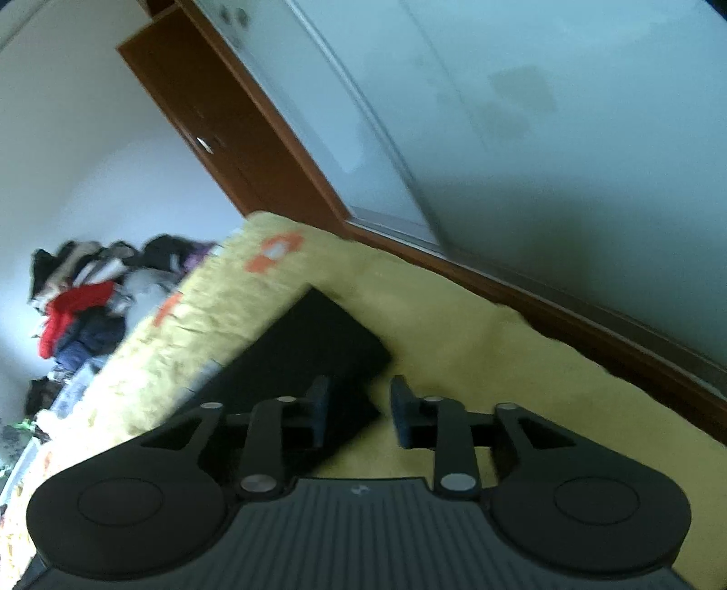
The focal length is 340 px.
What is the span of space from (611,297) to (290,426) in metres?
0.56

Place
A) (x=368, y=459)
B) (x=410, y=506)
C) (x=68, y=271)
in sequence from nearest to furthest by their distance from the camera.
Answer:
1. (x=410, y=506)
2. (x=368, y=459)
3. (x=68, y=271)

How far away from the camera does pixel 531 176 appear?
0.44 metres

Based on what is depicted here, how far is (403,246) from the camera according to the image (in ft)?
3.69

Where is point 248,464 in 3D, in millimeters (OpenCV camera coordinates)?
(-22, 32, 61)

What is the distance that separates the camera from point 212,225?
90.90 inches

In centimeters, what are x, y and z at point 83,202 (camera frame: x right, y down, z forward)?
(-202.5, -76.2, 178.6)

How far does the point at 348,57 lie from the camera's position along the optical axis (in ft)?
1.84

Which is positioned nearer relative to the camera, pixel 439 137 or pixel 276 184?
pixel 439 137

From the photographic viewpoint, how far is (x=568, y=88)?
269 mm

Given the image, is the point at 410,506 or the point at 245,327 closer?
the point at 410,506

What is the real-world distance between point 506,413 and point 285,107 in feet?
4.51

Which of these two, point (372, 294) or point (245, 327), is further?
point (245, 327)

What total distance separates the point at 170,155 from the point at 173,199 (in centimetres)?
33.2

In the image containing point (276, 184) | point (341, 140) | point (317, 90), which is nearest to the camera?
point (317, 90)

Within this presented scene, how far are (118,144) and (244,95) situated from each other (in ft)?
3.31

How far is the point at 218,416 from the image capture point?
7.9 centimetres

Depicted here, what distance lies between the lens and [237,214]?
237.2 cm

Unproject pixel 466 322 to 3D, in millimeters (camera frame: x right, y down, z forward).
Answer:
(59, 9, 180)

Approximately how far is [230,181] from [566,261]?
2317 millimetres

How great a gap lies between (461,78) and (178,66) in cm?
243.5

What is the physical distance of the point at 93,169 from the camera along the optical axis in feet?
5.75

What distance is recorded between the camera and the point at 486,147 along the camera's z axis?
0.48 metres
